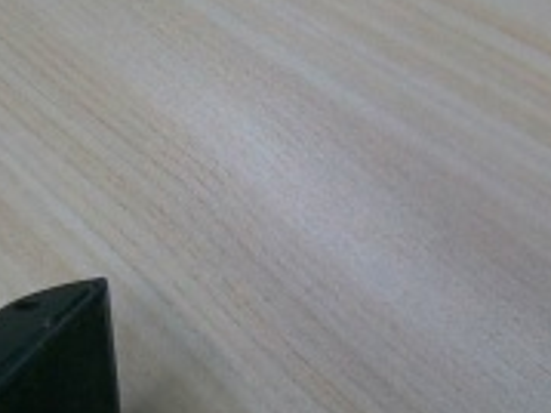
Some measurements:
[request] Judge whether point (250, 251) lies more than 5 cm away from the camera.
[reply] Yes.
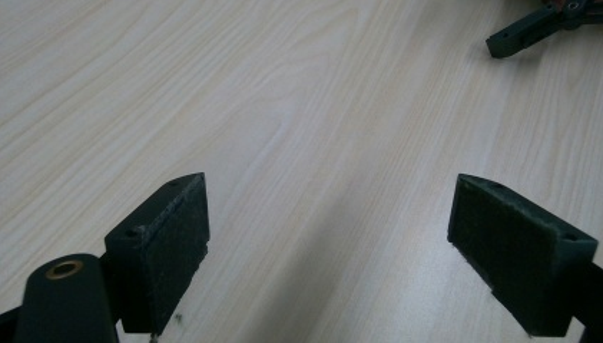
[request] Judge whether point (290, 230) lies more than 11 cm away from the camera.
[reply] Yes.
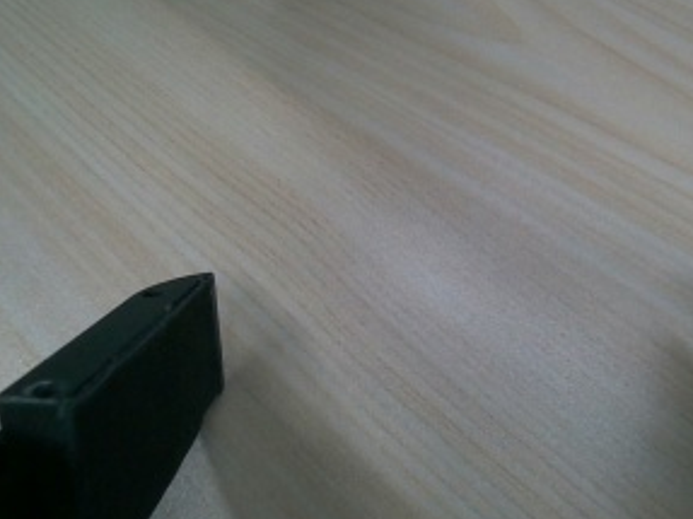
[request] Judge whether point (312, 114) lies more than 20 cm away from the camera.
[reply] No.
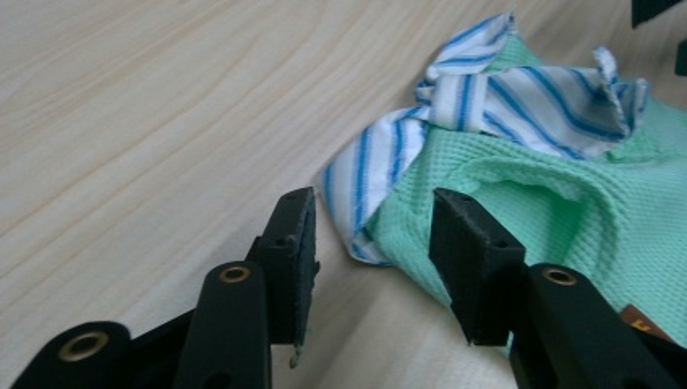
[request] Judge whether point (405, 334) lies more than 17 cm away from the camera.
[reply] No.
